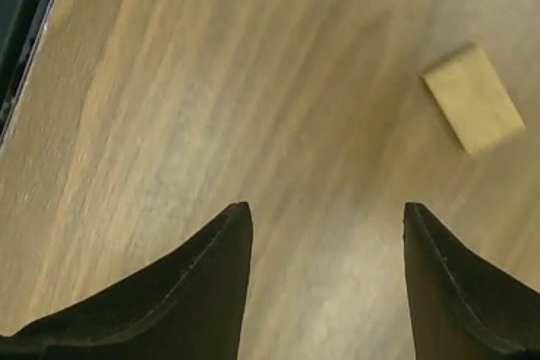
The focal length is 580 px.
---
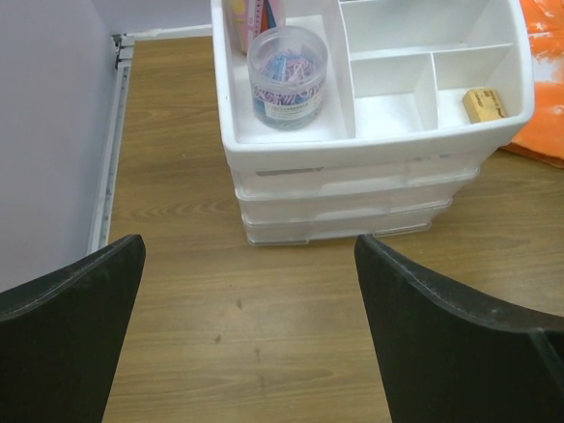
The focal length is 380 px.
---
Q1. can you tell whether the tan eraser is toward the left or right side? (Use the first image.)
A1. Right

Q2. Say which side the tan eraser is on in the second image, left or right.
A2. Right

